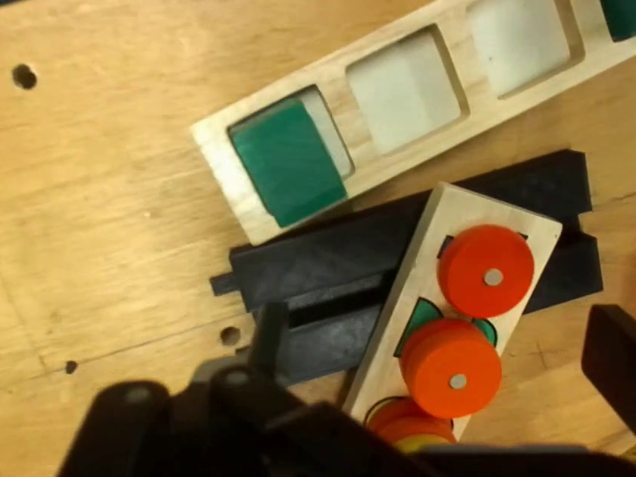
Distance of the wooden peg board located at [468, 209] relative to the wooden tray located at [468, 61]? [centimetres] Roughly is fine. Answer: 6
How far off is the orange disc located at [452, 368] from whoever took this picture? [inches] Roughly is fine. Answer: 8
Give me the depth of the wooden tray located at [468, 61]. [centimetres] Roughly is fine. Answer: 22
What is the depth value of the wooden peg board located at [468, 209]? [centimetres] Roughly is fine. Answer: 21
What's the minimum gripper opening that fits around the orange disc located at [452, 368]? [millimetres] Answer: 37
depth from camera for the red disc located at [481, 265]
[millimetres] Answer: 209
